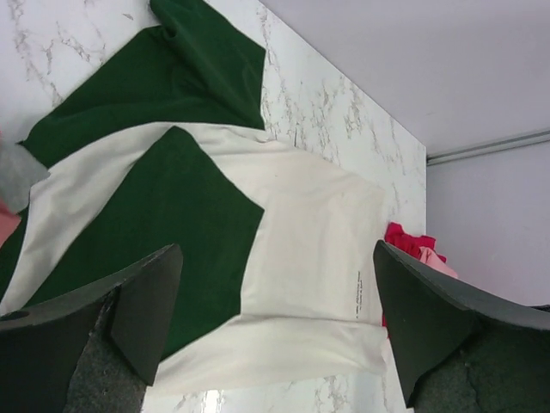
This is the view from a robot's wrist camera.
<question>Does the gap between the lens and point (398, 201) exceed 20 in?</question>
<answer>yes</answer>
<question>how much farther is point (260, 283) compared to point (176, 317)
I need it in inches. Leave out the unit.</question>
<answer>4.4</answer>
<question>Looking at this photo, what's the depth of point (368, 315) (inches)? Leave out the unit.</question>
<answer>26.3</answer>
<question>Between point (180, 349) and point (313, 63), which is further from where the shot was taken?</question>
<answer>point (313, 63)</answer>
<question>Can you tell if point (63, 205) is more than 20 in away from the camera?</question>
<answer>no</answer>
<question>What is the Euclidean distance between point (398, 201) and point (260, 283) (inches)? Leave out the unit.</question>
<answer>18.3</answer>
